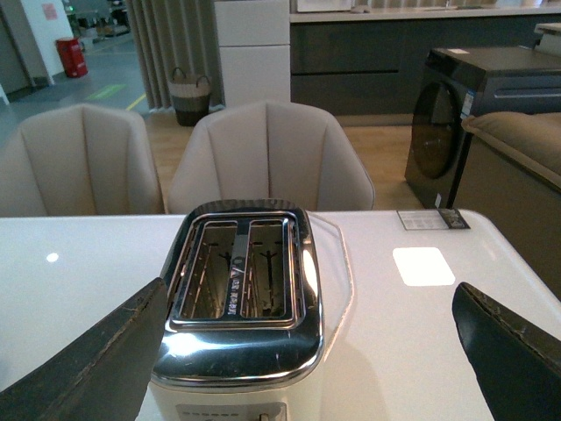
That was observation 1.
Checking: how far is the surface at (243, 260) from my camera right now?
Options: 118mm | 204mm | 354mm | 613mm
354mm
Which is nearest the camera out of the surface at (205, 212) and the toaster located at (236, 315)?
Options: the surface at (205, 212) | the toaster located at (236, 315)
the toaster located at (236, 315)
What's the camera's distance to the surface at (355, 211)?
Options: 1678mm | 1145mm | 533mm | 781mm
781mm
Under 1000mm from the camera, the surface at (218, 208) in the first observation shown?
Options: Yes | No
Yes
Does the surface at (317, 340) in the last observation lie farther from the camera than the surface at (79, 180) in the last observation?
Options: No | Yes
No
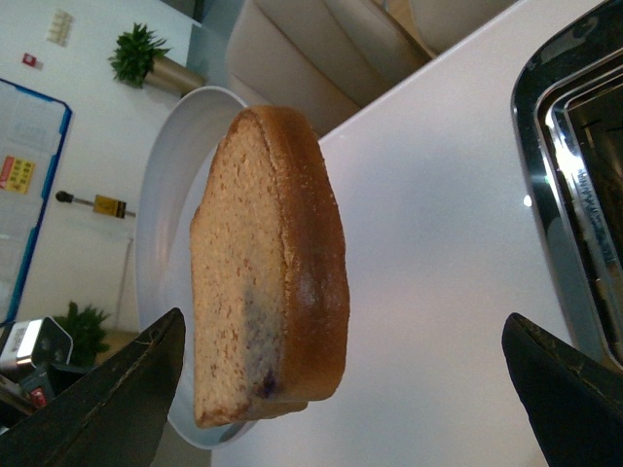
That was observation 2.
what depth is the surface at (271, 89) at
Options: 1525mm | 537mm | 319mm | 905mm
905mm
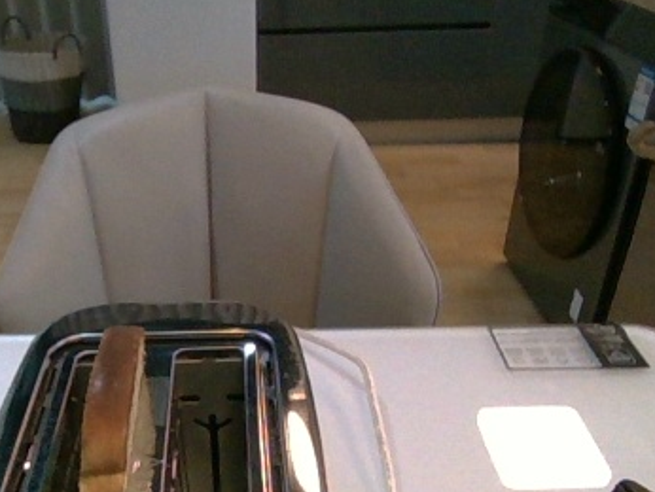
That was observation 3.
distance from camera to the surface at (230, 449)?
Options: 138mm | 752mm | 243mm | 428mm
428mm
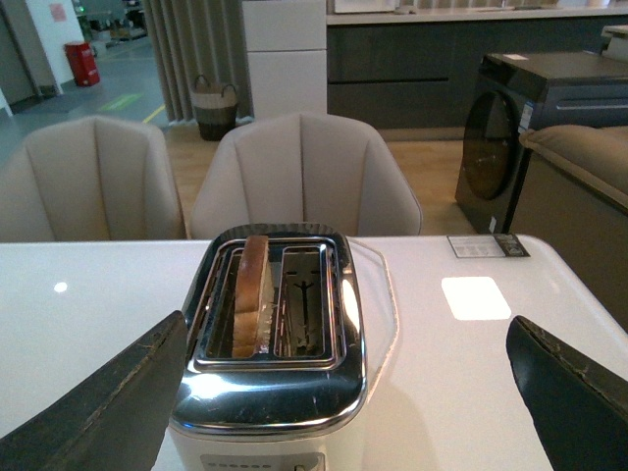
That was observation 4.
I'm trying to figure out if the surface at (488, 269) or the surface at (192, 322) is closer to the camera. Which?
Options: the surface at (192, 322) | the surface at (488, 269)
the surface at (192, 322)
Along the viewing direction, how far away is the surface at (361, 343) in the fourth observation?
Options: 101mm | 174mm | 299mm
299mm
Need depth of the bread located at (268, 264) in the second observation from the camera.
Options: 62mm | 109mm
109mm
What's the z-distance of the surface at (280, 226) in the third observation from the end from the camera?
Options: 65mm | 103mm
103mm
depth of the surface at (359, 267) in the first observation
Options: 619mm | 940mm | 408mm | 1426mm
619mm
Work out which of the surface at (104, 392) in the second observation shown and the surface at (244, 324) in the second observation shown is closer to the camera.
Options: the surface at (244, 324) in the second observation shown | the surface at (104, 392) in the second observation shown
the surface at (104, 392) in the second observation shown
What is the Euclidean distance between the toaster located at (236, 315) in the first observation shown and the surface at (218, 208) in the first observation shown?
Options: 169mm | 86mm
169mm
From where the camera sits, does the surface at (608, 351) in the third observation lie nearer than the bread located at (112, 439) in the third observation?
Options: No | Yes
No
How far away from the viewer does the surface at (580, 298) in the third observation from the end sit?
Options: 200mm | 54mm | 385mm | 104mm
200mm
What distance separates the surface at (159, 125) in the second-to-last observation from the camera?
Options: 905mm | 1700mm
905mm
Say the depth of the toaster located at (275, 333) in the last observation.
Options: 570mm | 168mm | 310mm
310mm
